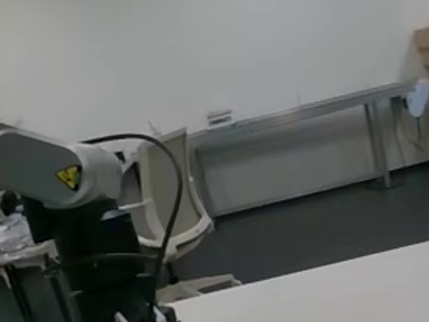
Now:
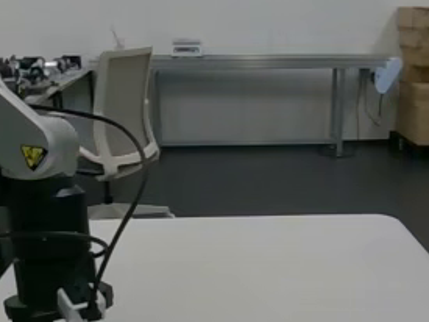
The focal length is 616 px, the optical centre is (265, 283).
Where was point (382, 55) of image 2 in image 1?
[410, 80]
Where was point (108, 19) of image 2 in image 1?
[141, 111]
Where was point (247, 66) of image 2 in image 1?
[280, 123]
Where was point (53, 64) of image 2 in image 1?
hidden
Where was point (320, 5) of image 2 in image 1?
[338, 48]
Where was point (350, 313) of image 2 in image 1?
out of view
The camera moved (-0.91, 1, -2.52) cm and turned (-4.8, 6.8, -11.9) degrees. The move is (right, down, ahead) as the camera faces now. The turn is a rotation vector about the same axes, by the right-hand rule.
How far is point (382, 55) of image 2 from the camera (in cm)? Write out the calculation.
Same point in image 1: (410, 80)
Lens distortion: small
Corrected for the turn = (410, 80) rotated by (4.8, -6.8, 11.9) degrees = (382, 55)
Parallax in x = 382 - 382 = 0 px, too small to triangulate
Estimated depth ≈ 493.1 cm
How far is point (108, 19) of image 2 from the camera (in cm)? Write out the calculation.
Same point in image 1: (141, 111)
Lens distortion: small
Corrected for the turn = (141, 111) rotated by (4.8, -6.8, 11.9) degrees = (105, 17)
Parallax in x = 105 - 108 = -3 px, too small to triangulate
Estimated depth ≈ 461.4 cm
